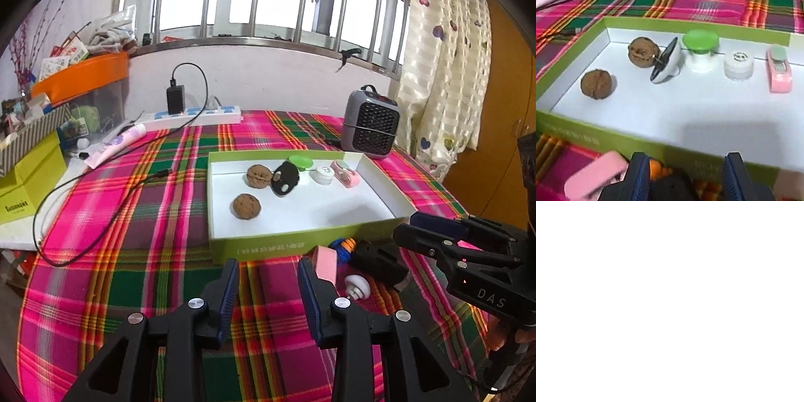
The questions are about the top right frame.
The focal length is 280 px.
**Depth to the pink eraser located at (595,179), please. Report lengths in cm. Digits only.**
16.7

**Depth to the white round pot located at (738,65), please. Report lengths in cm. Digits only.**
24.1

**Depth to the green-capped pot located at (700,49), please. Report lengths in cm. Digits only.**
24.7

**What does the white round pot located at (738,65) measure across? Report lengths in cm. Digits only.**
2.6

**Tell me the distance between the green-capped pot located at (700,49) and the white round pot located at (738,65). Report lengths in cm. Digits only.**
3.6

